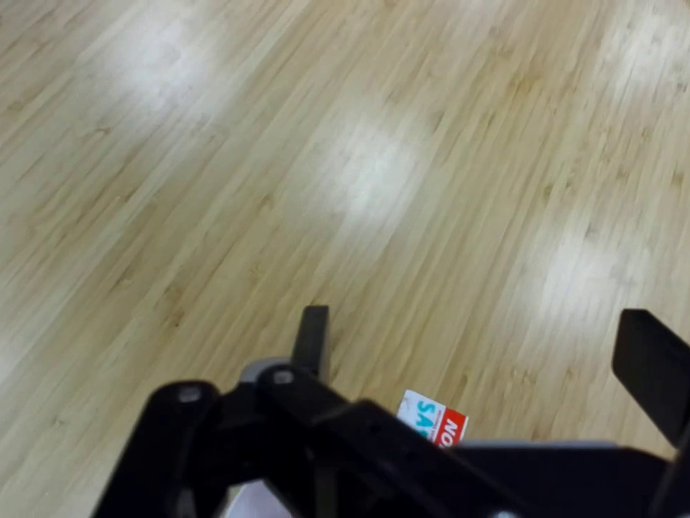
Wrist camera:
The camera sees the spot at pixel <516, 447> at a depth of 0.10m.
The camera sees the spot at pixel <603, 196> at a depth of 0.36m.
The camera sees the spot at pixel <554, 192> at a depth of 0.35m.
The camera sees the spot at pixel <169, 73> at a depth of 0.33m.
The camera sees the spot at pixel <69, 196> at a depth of 0.29m.
